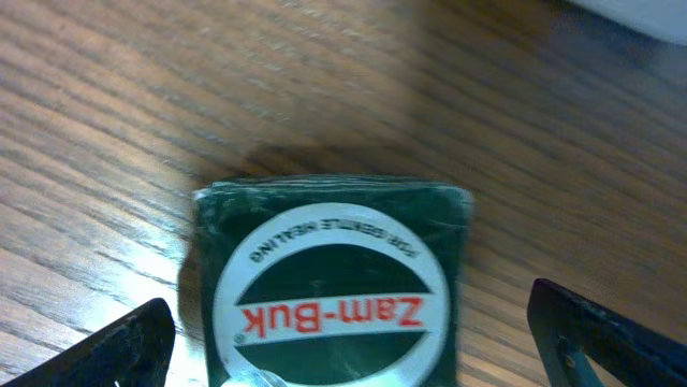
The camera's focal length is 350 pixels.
EE-frame vertical error the dark green Zam-Buk box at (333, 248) (mm): 26 up
